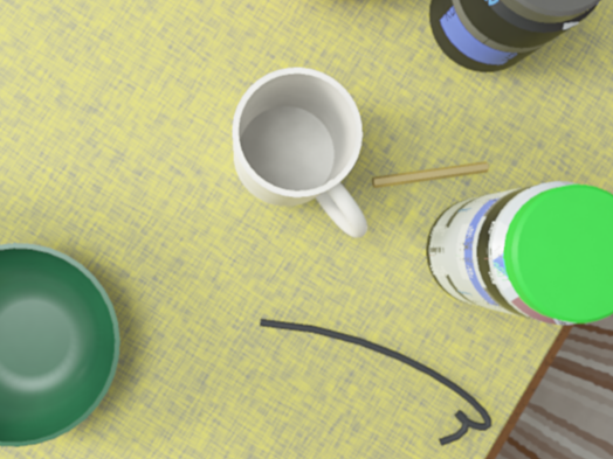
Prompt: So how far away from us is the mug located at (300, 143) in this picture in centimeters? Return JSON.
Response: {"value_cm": 46.7}

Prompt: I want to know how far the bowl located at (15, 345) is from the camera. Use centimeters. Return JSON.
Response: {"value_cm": 44.4}

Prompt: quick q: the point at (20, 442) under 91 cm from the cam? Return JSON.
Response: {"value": true}

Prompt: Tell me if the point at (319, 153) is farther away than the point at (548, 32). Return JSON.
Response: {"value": true}

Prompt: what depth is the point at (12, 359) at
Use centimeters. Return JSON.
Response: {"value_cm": 44.3}

